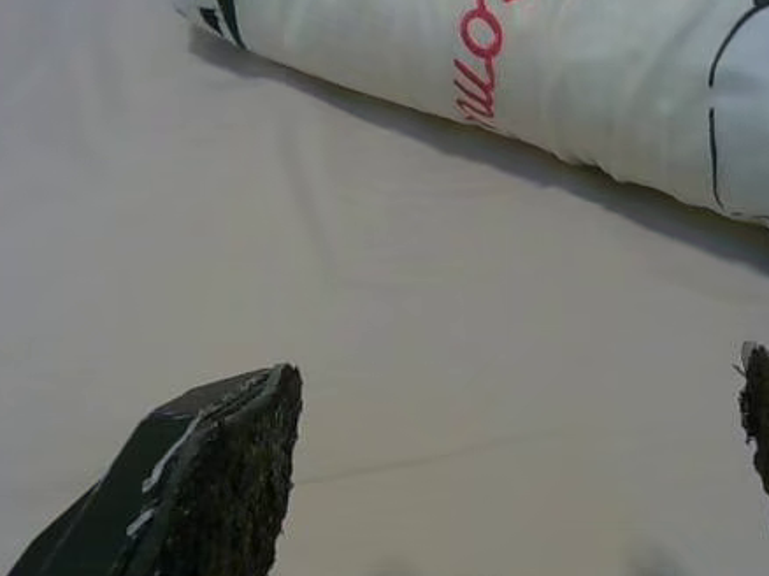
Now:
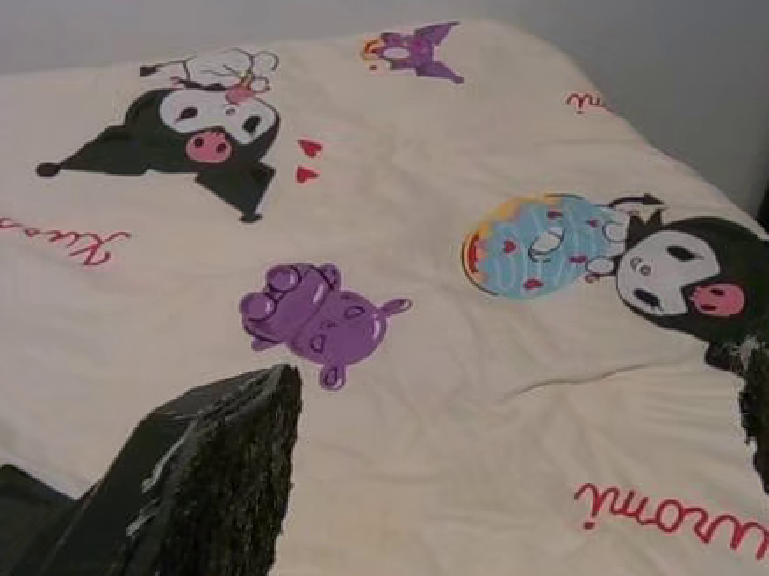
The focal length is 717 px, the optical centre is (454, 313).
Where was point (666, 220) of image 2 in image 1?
out of view
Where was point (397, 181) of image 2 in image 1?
out of view
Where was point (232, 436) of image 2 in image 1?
on the gripper
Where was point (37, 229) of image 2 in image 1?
out of view
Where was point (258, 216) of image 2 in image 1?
out of view
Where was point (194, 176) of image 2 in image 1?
out of view
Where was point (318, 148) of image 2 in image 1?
out of view
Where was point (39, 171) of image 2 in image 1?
out of view
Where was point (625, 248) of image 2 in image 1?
out of view
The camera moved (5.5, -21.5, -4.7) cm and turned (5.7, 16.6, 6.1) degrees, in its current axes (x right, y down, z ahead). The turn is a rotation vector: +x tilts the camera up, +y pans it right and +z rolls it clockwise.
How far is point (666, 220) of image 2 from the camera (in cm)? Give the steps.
In image 1: out of view, so can't triangulate
Depth ≈ 58.2 cm
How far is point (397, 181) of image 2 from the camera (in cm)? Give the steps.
In image 1: out of view, so can't triangulate
Depth ≈ 63.3 cm
